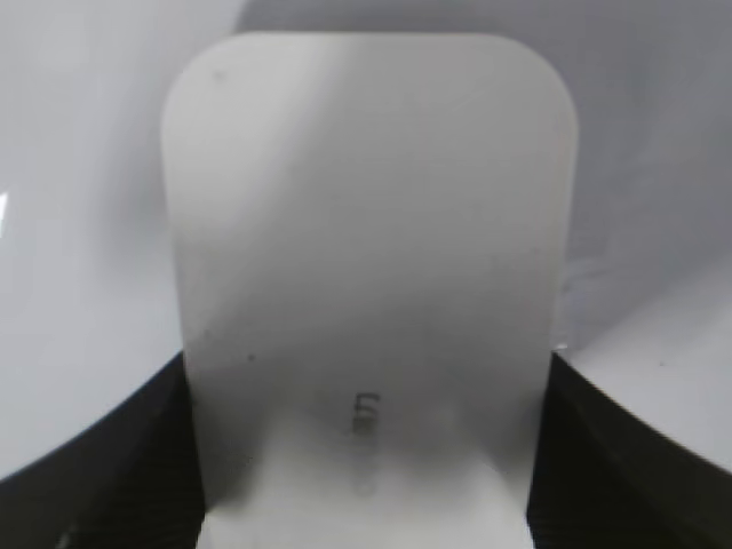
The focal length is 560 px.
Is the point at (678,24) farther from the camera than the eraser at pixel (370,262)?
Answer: yes
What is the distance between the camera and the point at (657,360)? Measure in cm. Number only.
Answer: 14.9
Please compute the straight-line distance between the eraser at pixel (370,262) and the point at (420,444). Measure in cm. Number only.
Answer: 3.3
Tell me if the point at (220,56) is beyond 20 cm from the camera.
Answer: no
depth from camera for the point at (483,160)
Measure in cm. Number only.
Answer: 8.1
